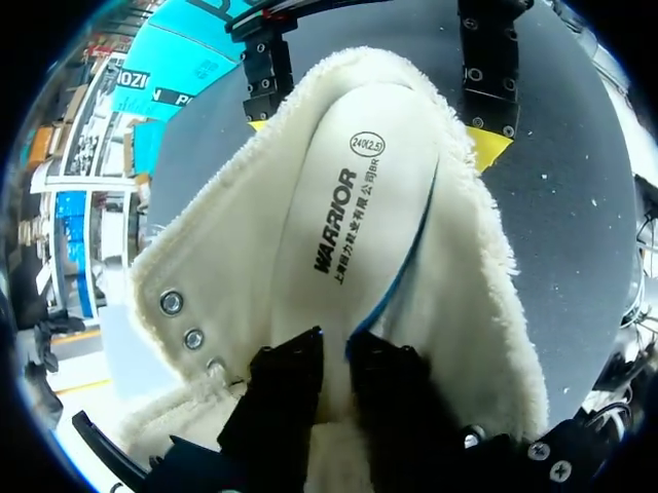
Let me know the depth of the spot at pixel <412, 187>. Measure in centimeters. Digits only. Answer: 7.9
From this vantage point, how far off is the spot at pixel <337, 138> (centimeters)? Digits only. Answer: 8.5
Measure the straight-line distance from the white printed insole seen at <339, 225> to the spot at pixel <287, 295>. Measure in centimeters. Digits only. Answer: 4.2
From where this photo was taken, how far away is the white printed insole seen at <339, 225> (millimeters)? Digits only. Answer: 91
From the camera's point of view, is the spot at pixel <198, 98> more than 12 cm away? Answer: yes
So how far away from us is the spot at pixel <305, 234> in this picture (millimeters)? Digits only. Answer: 95
